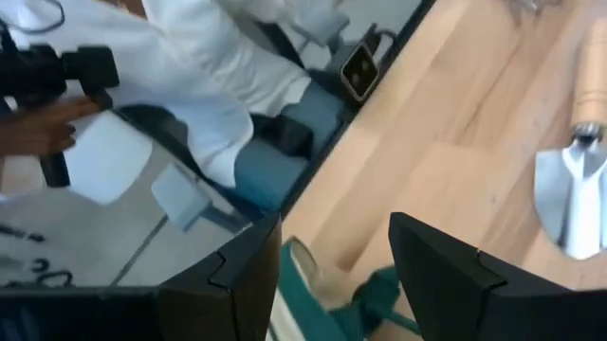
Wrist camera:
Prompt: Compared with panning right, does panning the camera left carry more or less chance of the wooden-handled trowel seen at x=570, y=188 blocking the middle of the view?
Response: less

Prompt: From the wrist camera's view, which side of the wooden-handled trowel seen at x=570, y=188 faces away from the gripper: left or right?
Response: right

